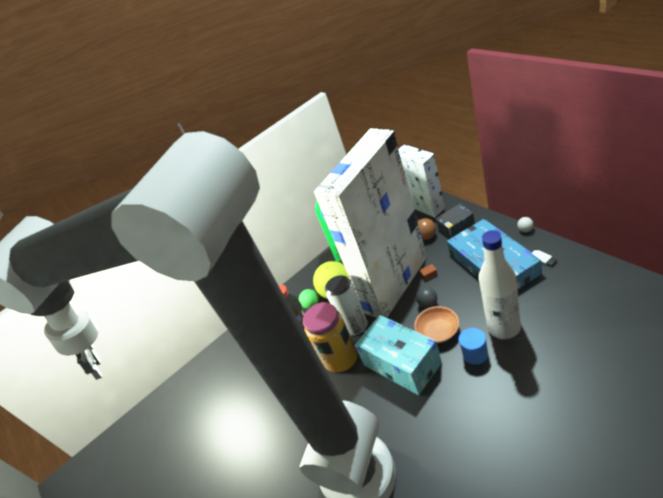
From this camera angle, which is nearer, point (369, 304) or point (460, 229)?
point (369, 304)

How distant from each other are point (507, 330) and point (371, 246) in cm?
28.8

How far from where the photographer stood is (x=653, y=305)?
901 millimetres

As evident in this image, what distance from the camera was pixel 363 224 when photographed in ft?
3.035

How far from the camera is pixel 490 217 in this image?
118.3 centimetres

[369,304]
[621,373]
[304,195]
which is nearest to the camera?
[621,373]

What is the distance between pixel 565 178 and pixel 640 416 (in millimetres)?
750

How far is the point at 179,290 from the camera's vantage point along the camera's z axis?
1.409 meters

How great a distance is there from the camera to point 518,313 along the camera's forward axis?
0.914 metres

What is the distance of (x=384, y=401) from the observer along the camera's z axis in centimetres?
92.5

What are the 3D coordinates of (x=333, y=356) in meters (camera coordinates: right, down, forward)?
(0.003, 0.201, 0.961)

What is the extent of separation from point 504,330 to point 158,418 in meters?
0.708

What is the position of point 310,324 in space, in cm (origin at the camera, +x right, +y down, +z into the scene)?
(-3.8, 13.7, 93.1)

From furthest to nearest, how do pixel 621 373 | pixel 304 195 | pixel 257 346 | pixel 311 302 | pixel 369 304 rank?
pixel 304 195 → pixel 311 302 → pixel 369 304 → pixel 621 373 → pixel 257 346

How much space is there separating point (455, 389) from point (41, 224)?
27.74 inches

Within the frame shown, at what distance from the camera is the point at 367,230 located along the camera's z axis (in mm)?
938

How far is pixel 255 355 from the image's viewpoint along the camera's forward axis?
566 mm

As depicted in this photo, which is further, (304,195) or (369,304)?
(304,195)

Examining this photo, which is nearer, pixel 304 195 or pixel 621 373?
pixel 621 373

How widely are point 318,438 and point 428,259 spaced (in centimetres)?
56.7

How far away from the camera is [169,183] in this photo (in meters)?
0.422

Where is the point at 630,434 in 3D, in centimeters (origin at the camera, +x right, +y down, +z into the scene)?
(44.3, 27.5, 76.3)

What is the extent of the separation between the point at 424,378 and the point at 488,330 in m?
0.160
